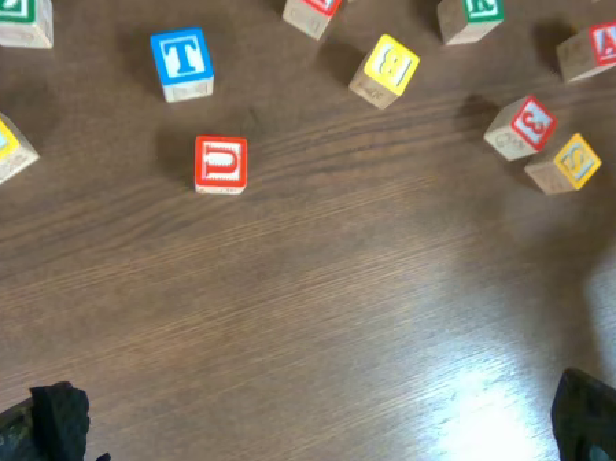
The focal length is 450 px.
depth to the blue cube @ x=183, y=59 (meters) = 0.262
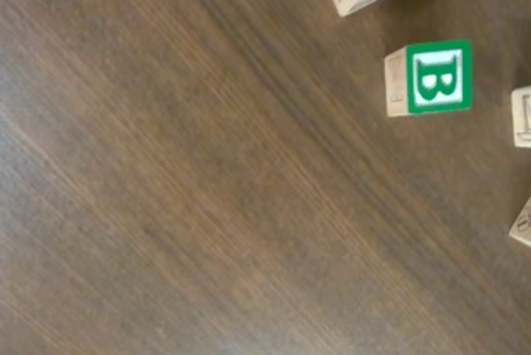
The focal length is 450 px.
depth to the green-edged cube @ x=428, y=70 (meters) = 0.201
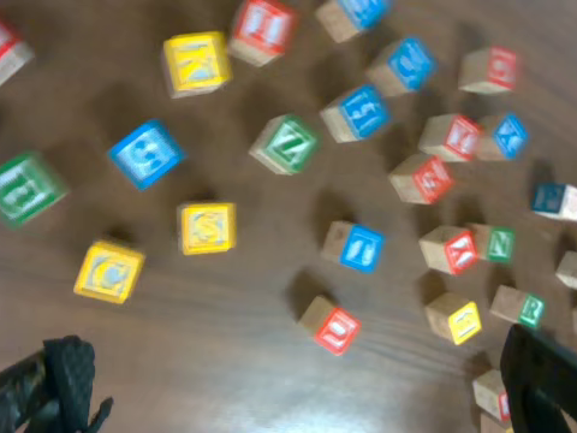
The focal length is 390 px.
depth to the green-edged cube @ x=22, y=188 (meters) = 0.214
